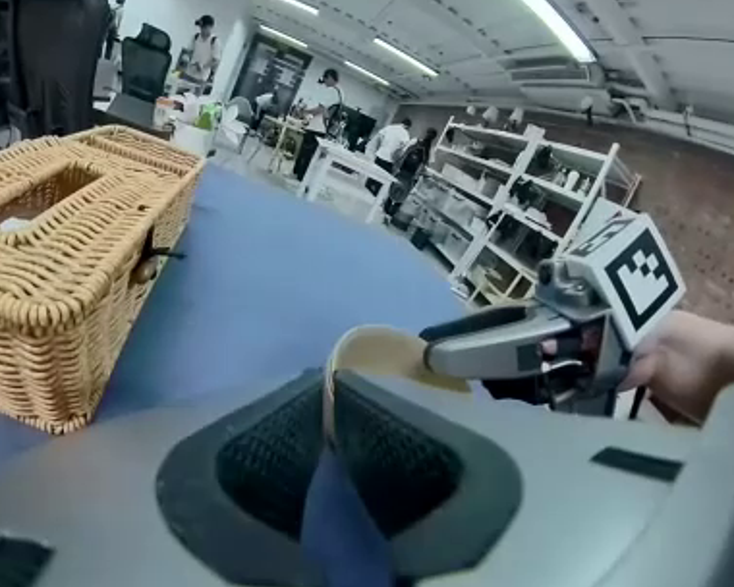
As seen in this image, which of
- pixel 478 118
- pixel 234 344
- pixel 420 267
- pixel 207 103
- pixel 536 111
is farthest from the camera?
pixel 478 118

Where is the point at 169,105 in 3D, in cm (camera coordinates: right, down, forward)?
(-83.2, -76.9, 88.0)

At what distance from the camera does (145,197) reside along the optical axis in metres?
0.149

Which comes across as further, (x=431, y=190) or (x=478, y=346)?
(x=431, y=190)

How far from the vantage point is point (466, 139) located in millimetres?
3962

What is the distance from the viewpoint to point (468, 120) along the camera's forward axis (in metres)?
4.015

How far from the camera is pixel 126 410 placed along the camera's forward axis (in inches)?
5.65

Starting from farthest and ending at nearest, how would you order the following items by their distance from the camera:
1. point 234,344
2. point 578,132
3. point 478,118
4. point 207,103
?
point 478,118
point 578,132
point 207,103
point 234,344

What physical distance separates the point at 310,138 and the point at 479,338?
360.9 cm

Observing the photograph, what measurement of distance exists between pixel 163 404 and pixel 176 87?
3623 mm

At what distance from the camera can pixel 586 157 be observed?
2.256m

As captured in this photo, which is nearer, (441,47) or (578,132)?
(578,132)

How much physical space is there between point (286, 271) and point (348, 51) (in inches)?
213.74

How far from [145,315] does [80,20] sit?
574 millimetres

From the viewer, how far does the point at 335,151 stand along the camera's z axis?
194.4cm

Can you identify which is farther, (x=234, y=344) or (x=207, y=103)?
(x=207, y=103)

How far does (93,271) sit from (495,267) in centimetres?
346.2

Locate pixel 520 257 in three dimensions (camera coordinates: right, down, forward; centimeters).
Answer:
(163.1, -32.4, 297.0)

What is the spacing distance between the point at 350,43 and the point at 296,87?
4.109ft

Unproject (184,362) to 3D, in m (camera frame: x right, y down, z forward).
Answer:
(-0.133, 0.057, 0.195)

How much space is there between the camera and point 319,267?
0.428 m

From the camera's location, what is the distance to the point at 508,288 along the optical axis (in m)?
2.670

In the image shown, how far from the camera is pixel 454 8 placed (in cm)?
237.1
